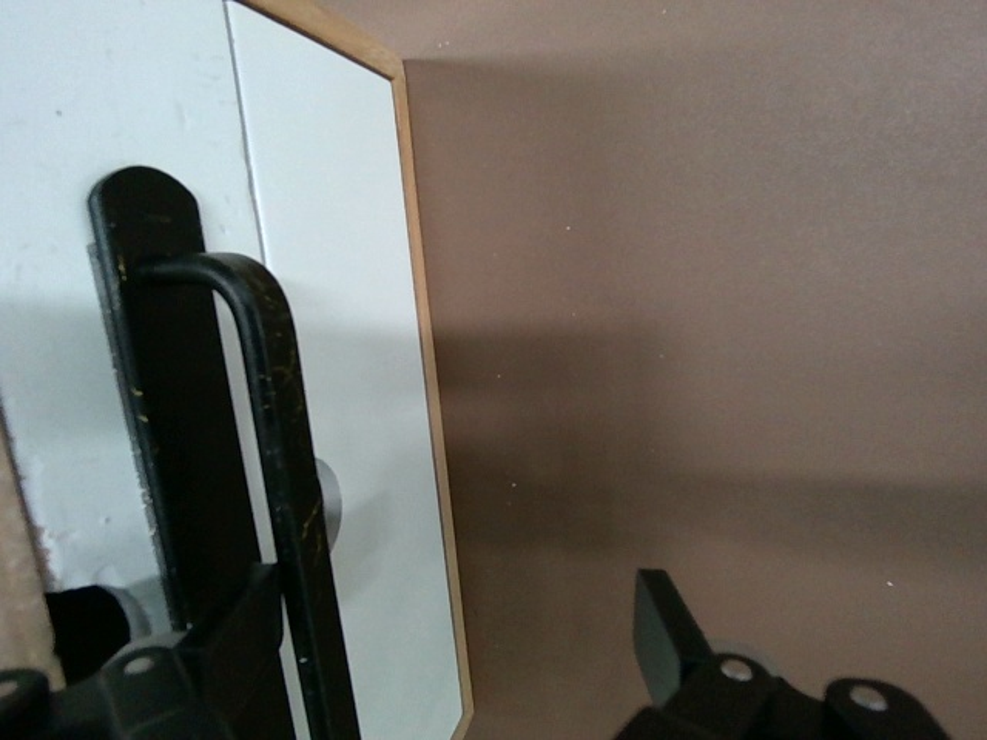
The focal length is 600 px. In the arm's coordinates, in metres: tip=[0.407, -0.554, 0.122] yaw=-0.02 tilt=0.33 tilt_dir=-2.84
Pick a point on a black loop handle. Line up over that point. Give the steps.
Black loop handle: at (286, 463)
Going straight down, the gripper lands at: (563, 454)
Offset right in the image: about -0.032 m
Offset up in the image: about 0.046 m
Image right, in the arm's axes = (cos(yaw), sin(yaw)) = (cos(-0.02), sin(-0.02)) = (1.000, -0.020)
Image up, in the arm's axes = (-sin(yaw), cos(yaw)) = (0.020, 1.000)
Move = offset right * image right + offset up * image up = -0.032 * (1.000, -0.020) + 0.046 * (0.020, 1.000) = (-0.031, 0.047) m
Target = tip + move = (0.407, -0.554) + (-0.031, 0.047) = (0.376, -0.507) m
Length of the move = sqrt((-0.031)^2 + 0.047^2) = 0.056 m
Lined up to begin with (within 0.02 m)? 0.056 >= 0.02, so no
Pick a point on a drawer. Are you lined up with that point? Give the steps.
Drawer: at (333, 386)
Going straight down, the gripper lands at: (563, 454)
Offset right in the image: about -0.067 m
Offset up in the image: about 0.048 m
Image right, in the arm's axes = (cos(yaw), sin(yaw)) = (cos(-0.02), sin(-0.02)) = (1.000, -0.020)
Image up, in the arm's axes = (-sin(yaw), cos(yaw)) = (0.020, 1.000)
Move = offset right * image right + offset up * image up = -0.067 * (1.000, -0.020) + 0.048 * (0.020, 1.000) = (-0.066, 0.049) m
Target = tip + move = (0.407, -0.554) + (-0.066, 0.049) = (0.341, -0.505) m
Length of the move = sqrt((-0.066)^2 + 0.049^2) = 0.082 m
Lined up (within 0.02 m)? 0.082 >= 0.02, so no
